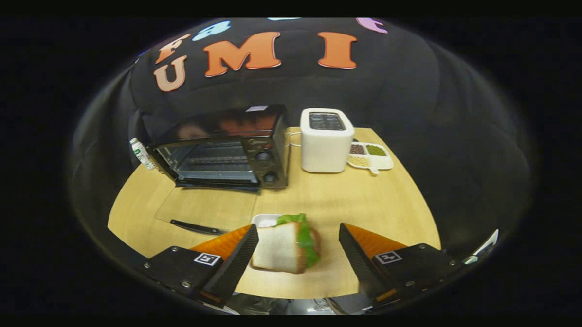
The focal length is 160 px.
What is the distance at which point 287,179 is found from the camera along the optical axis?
1.390ft

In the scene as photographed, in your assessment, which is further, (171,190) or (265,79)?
(265,79)

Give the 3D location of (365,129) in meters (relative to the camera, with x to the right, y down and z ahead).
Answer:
(0.328, -0.177, 0.644)

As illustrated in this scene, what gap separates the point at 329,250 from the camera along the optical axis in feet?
0.87

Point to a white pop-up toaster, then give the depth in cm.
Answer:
[325,140], 35.1 cm

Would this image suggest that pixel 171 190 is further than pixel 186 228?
Yes

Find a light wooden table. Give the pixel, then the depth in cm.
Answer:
[324,198], 37.3 cm

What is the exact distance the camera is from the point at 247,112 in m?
0.38

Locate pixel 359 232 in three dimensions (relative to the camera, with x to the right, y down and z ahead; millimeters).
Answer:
(58, 67, 113)

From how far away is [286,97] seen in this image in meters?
0.69

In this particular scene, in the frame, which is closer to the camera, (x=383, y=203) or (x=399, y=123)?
(x=383, y=203)

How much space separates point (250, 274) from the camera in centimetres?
23.0

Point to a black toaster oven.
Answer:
(227,147)

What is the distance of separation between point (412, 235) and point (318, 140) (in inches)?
13.68

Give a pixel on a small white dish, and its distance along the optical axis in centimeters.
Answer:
[265,219], 30.2 centimeters

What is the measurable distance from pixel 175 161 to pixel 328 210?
46.6cm

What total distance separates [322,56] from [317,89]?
0.19 metres

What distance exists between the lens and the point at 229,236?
0.375ft

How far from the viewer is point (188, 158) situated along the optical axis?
456 millimetres

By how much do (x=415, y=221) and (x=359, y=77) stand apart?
0.68 metres

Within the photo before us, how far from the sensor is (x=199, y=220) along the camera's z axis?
13.25 inches
